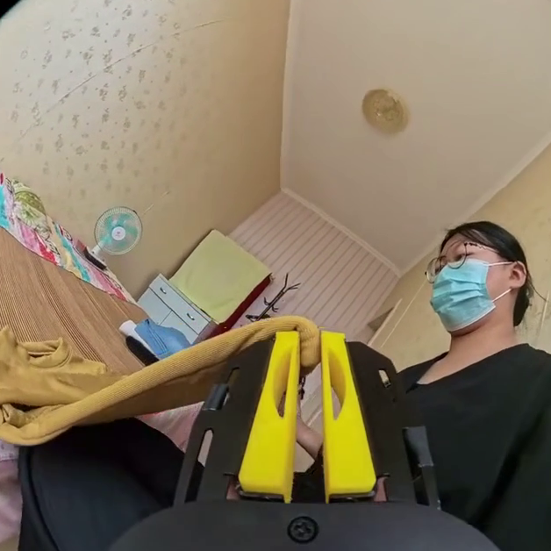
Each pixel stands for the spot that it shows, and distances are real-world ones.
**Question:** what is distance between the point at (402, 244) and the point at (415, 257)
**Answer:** 0.26m

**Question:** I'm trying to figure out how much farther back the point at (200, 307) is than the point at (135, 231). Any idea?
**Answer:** 0.99m

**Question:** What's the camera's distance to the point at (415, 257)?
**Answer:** 3.07m

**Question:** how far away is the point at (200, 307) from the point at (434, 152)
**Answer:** 3.06m

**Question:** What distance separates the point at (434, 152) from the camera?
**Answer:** 1.96m

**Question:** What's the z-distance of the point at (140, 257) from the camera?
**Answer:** 2.69m

